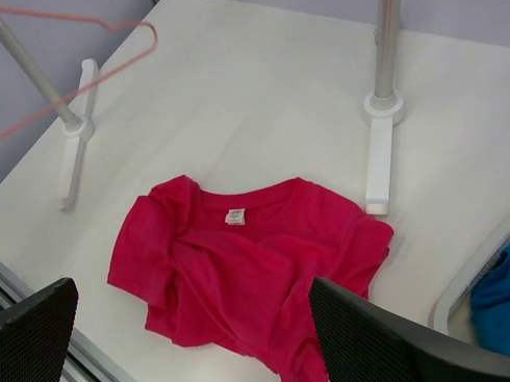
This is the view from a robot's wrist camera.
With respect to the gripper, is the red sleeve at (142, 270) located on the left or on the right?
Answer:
left
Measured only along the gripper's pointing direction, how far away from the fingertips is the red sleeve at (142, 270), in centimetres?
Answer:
25.5 centimetres
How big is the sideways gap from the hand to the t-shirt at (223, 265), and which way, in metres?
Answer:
0.039 metres right
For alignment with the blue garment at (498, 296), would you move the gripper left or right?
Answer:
right
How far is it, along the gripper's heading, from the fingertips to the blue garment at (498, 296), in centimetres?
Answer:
13.0 centimetres
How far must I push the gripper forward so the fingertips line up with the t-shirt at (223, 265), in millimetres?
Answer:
232 millimetres
